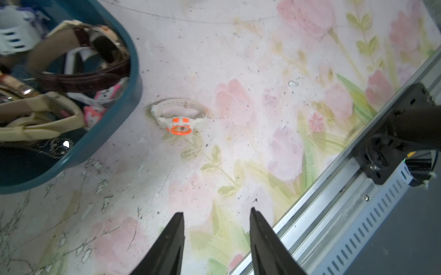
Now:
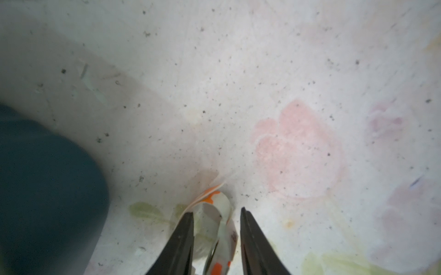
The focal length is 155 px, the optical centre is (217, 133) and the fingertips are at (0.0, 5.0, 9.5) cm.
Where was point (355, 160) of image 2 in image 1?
[258, 111]
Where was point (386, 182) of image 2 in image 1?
[272, 125]
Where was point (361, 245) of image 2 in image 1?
[263, 159]
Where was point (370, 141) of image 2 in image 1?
[264, 104]
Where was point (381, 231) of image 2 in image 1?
[271, 152]
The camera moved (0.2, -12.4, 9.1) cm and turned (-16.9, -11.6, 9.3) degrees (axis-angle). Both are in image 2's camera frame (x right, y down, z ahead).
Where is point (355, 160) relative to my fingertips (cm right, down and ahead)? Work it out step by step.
Same point in image 1: (258, 111)
Lens distortion: small
Without the rotation = (258, 111) rotated by (16.9, 11.6, -9.3) degrees = (291, 46)
Disparity in y = 46 - 160 = -114 px
Pixels from centre = 46 - 133 = -87 px
Depth = (focal length × move down - pixels from centre × move ahead) / disparity = (155 × (-12.4) - (-87) × 9.1) / (-114) = (-1922 - (-791.7)) / (-114) = -1130.3 / (-114) = 9.9 cm
Right of the camera = (x - centre x) × depth / focal length = (355 - 217) × 9.9 / 155 = 8.8 cm
Down from the camera = (y - centre y) × depth / focal length = (160 - 133) × 9.9 / 155 = 1.7 cm
Offset = (right, down, depth) - fingertips = (8.8, 1.7, 9.9) - (0.0, 5.0, 9.5) = (8.8, -3.3, 0.4) cm
Between the fingers? no
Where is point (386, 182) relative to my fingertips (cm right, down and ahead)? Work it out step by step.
Same point in image 1: (272, 125)
Lens distortion: small
Without the rotation = (272, 125) rotated by (16.9, 11.6, -9.3) degrees = (310, 60)
Disparity in y = 60 - 182 = -122 px
Pixels from centre = 60 - 133 = -73 px
Depth = (focal length × move down - pixels from centre × move ahead) / disparity = (155 × (-12.4) - (-73) × 9.1) / (-122) = (-1922 - (-664.3)) / (-122) = -1257.7 / (-122) = 10.3 cm
Right of the camera ≈ 11.3 cm
Down from the camera ≈ 3.0 cm
Offset = (right, down, depth) - fingertips = (11.3, 3.0, 10.3) - (0.0, 5.0, 9.5) = (11.3, -2.0, 0.8) cm
Between the fingers? no
